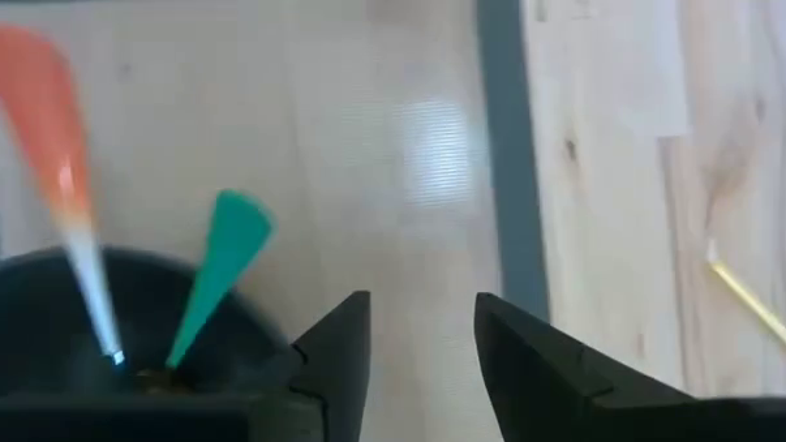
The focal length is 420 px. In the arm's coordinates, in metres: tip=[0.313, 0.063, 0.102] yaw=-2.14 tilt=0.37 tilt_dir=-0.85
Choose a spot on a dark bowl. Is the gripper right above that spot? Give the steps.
Dark bowl: pixel (34, 353)
Spot straight below the gripper: (382, 270)
Offset right in the image ≈ -0.161 m
Offset up in the image ≈ -0.036 m
Image right, in the arm's axes = (cos(yaw), sin(yaw)) = (cos(-2.14), sin(-2.14)) = (-0.539, -0.842)
Image up, in the arm's axes = (-sin(yaw), cos(yaw)) = (0.842, -0.539)
Move = offset right · image right + offset up · image up = -0.161 · (-0.539, -0.842) + (-0.036) · (0.842, -0.539) = (0.056, 0.155) m
Target = tip + move = (0.313, 0.063) + (0.056, 0.155) = (0.369, 0.218) m
Length of the move = √(0.056² + 0.155²) = 0.165 m
Lined up (within 0.02 m)? 0.165 ≥ 0.02, so no
